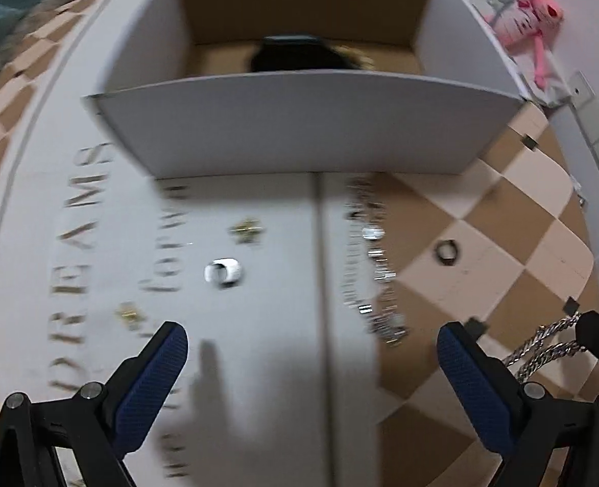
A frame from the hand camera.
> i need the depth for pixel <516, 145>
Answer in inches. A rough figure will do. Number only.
7
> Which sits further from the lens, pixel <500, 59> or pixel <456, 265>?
pixel <456, 265>
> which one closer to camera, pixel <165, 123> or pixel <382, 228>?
pixel <165, 123>
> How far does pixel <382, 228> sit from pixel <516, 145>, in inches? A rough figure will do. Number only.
5
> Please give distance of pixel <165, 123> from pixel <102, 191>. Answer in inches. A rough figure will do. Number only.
3
